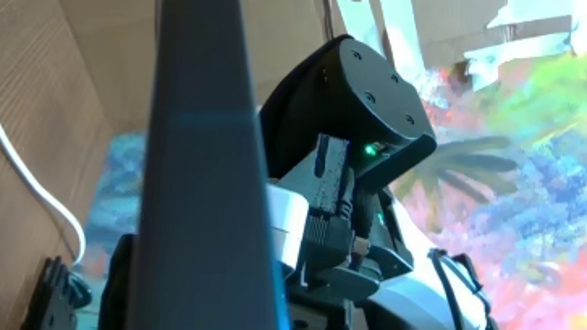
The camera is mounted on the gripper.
**Question:** Which lies at a shorter distance from the camera: the spot at pixel (502, 301) or the spot at pixel (135, 211)?
**Answer:** the spot at pixel (135, 211)

**Question:** So how far away from us is the spot at pixel (487, 160) in this picture (inches)? No need to be exact.
**Answer:** 45 inches

**Question:** Please report the distance between the lens and the spot at pixel (115, 149). Measure in inches. No need to be exact.
**Answer:** 40 inches

**Question:** 30 inches: is the spot at pixel (544, 63) farther than that from the camera?
**Answer:** yes

**Question:** Farther one, the spot at pixel (586, 261) or the spot at pixel (519, 107)?
**Answer:** the spot at pixel (586, 261)

